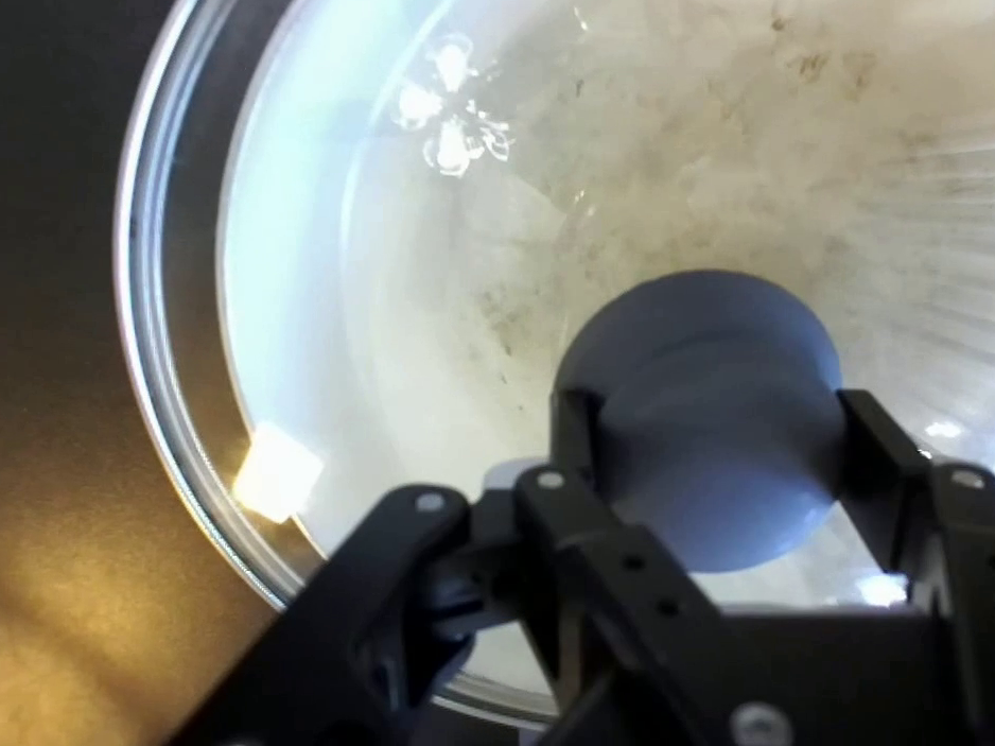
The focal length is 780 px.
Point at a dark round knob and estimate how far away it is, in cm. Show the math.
Location: (716, 512)
Opposite edges: (603, 307), (825, 518)
Size in the image = sqrt((825 - 603)^2 + (518 - 307)^2) = 306 px
Actual size ≈ 6.1 cm
Depth = focal length * actual size / size in the image = 780 * 6.1 / 306 = 15.5 cm
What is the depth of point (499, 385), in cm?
28.5
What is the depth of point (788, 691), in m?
0.074
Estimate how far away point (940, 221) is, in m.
0.250
